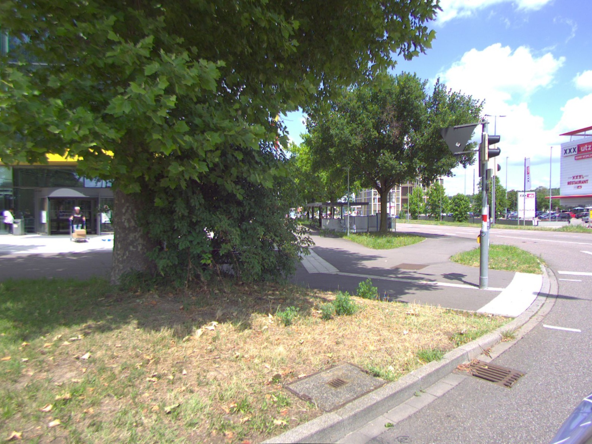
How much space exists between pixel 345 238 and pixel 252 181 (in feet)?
63.6

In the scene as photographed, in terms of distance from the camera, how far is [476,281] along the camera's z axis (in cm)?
851

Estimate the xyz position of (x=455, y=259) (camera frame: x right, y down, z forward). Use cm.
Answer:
(549, 125, 1259)

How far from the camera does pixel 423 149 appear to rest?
72.2 ft

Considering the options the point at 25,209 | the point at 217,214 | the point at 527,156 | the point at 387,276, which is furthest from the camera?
the point at 527,156

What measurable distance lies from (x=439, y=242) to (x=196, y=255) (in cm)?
1648

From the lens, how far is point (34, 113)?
3.39 metres

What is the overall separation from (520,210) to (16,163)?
2877 inches

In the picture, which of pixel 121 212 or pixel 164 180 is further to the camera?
pixel 121 212

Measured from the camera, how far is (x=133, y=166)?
476 cm

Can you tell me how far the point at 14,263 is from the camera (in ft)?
43.3

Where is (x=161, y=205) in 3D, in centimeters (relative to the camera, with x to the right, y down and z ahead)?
(-186, -23, 510)

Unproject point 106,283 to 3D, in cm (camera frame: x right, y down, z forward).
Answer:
(-310, 96, 604)

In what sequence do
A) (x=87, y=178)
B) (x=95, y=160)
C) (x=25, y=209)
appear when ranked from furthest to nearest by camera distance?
(x=25, y=209) → (x=87, y=178) → (x=95, y=160)

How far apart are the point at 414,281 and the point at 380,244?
9.76 metres

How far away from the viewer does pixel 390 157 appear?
21.7 m

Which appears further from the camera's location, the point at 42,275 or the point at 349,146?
the point at 349,146

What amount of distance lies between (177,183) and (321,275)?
603 centimetres

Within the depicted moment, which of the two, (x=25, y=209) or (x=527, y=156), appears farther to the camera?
(x=527, y=156)

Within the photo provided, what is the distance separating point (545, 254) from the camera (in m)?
14.5

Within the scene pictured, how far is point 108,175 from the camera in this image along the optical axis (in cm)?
447

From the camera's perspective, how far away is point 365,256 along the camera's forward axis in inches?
549

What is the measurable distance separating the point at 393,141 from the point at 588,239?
40.8 feet
